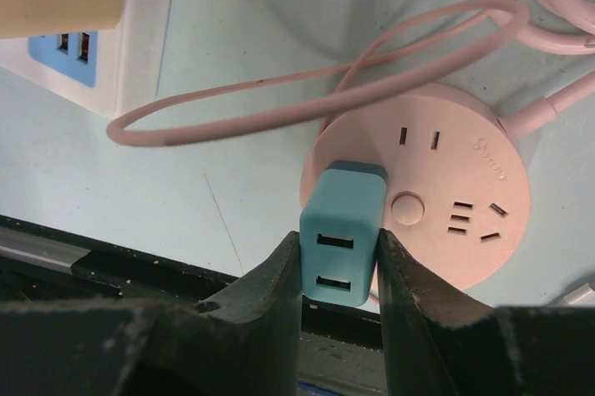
need width of the teal plug @ <343, 211>
Use inches. A rough figure will do.
1

What is the longest dimension of the teal plug @ <343, 211> (inches)? A rough figure will do.
2

What's the depth to the teal plug @ <343, 211> (inches)? A rough figure will do.
5

